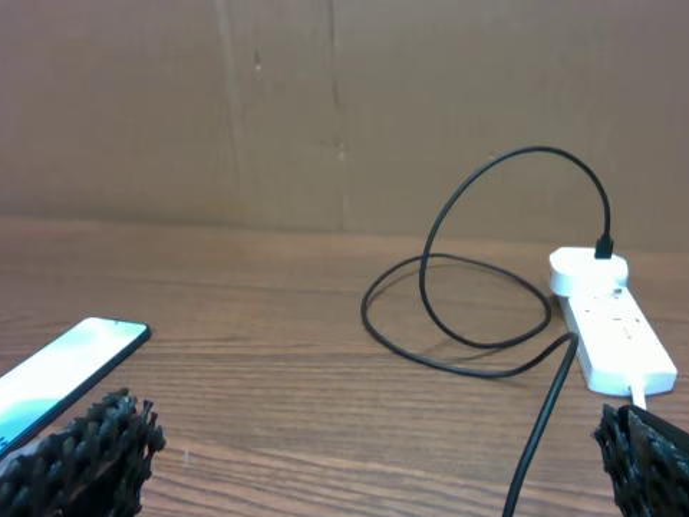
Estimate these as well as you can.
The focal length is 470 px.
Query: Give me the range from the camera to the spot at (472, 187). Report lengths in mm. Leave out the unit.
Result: 584
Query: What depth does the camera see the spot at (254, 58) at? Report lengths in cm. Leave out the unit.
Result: 58.4
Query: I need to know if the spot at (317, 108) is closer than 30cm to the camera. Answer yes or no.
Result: no
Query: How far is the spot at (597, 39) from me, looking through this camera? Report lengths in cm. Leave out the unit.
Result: 48.1
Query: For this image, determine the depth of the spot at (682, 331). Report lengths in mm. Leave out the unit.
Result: 401
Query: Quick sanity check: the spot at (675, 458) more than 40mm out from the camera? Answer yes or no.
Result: yes
